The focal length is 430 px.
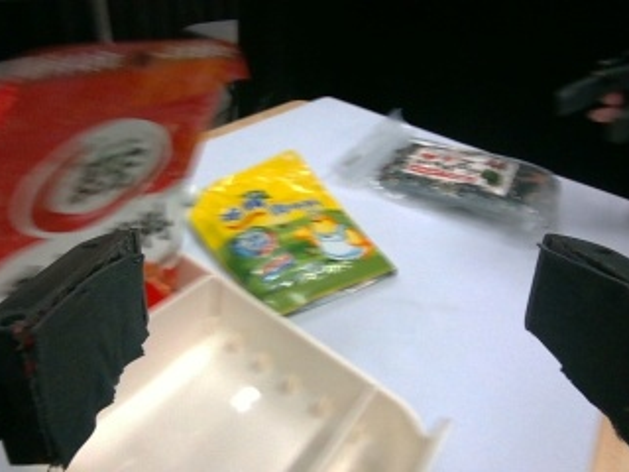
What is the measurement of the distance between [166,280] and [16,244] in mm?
117

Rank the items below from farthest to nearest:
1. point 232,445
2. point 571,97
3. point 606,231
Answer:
point 606,231, point 571,97, point 232,445

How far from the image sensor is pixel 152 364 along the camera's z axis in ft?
0.883

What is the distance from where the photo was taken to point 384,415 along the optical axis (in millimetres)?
238

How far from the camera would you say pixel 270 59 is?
1561 mm

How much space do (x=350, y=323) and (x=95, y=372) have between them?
0.282 m

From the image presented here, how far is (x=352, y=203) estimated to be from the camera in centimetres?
48.4

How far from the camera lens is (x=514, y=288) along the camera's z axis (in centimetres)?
39.8

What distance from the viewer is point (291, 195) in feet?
1.485

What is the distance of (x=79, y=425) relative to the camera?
2.65 inches

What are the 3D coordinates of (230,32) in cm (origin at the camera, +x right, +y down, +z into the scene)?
(-35.2, -85.3, 177.0)

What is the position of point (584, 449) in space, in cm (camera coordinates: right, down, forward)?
(17.4, 13.8, 28.1)

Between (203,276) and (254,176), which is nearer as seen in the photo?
(203,276)

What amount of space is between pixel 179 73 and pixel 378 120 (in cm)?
53.0

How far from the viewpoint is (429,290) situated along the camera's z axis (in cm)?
38.3

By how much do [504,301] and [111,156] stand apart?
1.100 feet

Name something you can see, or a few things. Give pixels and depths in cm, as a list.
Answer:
- yellow pouch (289, 231): 39.1 cm
- red snack bag (75, 168): 18.6 cm
- white tray (352, 421): 24.1 cm

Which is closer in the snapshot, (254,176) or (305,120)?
(254,176)
